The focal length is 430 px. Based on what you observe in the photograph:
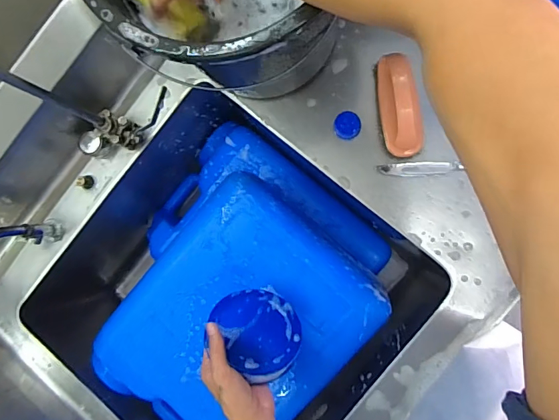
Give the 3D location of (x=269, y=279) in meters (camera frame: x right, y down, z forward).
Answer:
(-0.014, 0.100, 0.617)

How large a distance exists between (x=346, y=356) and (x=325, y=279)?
0.375ft

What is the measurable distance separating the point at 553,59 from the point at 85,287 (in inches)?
37.41

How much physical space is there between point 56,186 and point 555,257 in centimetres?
70.1

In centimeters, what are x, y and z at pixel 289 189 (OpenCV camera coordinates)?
(1.9, -3.7, 77.6)

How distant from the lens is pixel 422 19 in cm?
25.9

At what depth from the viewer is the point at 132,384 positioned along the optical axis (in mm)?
666

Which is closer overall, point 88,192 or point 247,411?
point 247,411

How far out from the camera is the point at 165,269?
0.654 metres

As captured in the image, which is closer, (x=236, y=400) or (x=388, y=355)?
(x=236, y=400)

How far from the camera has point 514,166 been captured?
0.202 meters

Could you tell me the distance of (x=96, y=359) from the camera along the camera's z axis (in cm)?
69.4

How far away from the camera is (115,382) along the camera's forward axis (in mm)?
674

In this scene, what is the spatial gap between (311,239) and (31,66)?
0.431 m

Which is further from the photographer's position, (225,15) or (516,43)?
(225,15)

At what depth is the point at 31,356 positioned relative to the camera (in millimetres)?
690

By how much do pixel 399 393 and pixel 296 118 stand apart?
0.433m

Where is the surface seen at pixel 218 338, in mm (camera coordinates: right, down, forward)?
(-70, 150, 495)

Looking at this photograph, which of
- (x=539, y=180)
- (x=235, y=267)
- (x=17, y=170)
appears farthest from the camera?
(x=17, y=170)

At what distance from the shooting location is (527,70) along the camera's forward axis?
206mm

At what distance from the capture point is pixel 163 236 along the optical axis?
2.691ft

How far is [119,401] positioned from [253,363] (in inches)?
12.66

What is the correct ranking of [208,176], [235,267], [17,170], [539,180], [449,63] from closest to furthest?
1. [539,180]
2. [449,63]
3. [235,267]
4. [17,170]
5. [208,176]
